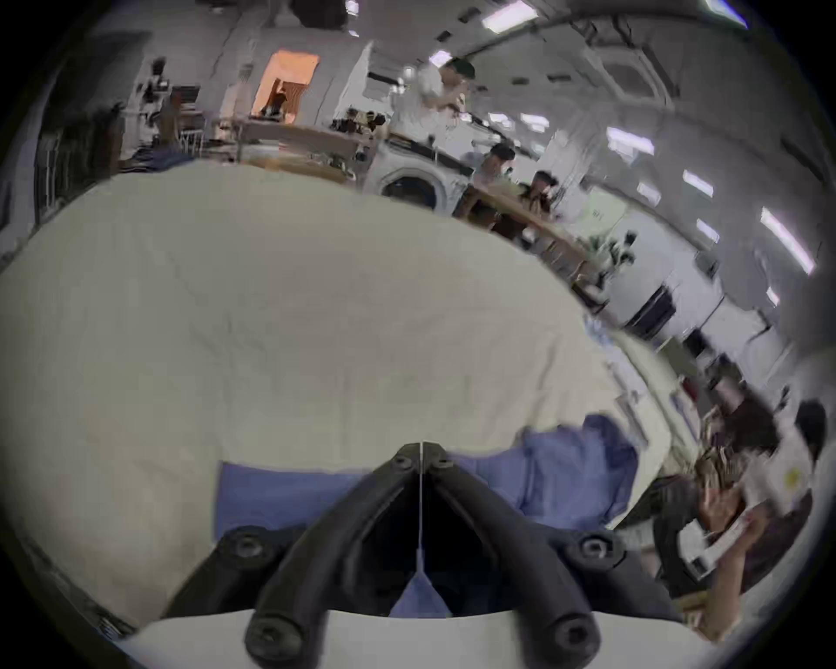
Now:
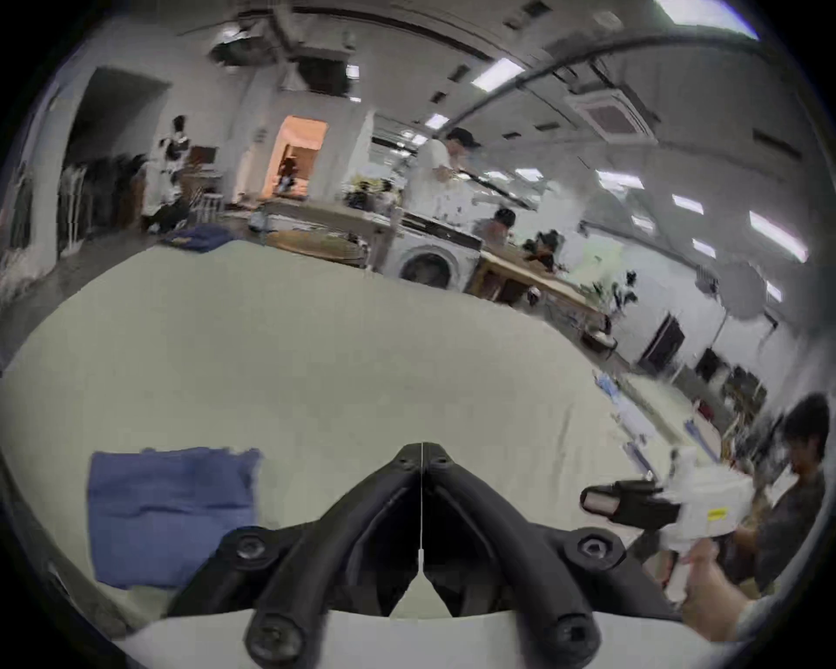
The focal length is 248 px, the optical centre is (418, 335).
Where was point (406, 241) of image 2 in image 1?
[390, 161]
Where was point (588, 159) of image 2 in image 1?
[599, 116]
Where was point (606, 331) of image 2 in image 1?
[599, 285]
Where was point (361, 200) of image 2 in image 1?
[348, 126]
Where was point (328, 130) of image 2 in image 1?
[319, 63]
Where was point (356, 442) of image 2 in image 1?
[254, 342]
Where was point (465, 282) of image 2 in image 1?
[452, 207]
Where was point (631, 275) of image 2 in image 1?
[631, 236]
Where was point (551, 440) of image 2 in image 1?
[531, 374]
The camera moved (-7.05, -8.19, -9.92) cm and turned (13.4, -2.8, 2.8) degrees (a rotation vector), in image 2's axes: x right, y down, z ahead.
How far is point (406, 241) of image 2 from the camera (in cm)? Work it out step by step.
Match in image 1: (390, 161)
Lens distortion: too large to triangulate
Estimated depth ≈ 144.0 cm
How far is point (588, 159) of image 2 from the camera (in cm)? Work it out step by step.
Match in image 1: (599, 116)
Lens distortion: too large to triangulate
Estimated depth ≈ 471.8 cm
